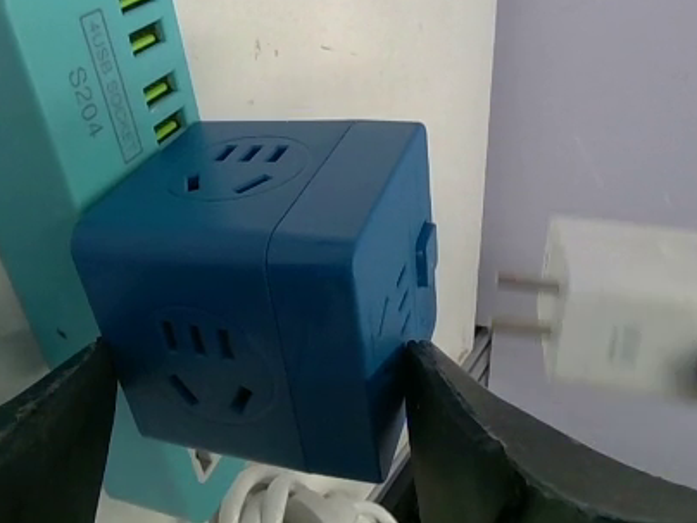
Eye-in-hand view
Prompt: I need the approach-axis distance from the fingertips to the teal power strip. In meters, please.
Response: 0.031 metres

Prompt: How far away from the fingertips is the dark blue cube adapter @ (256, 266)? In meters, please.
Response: 0.039 metres

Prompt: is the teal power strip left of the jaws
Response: Yes

